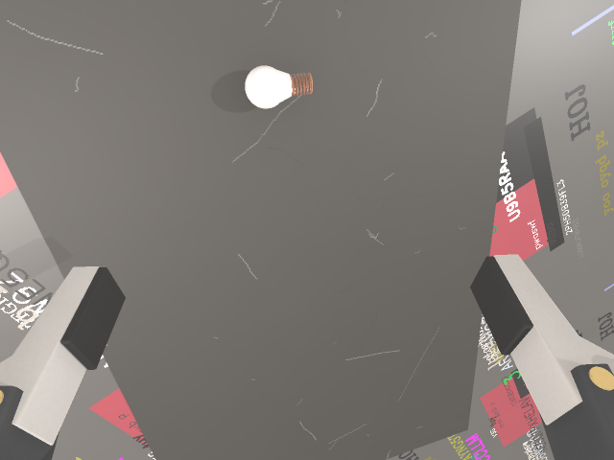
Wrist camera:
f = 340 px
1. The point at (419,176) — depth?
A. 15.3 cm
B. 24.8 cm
B
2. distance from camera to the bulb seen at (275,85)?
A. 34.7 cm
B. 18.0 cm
B
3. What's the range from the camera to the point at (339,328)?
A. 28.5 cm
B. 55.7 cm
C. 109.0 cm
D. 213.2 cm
A
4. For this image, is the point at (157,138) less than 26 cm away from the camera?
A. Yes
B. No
A
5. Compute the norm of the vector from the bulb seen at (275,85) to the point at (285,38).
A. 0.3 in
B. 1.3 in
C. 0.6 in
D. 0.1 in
B
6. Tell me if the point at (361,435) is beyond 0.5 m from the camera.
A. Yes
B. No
B
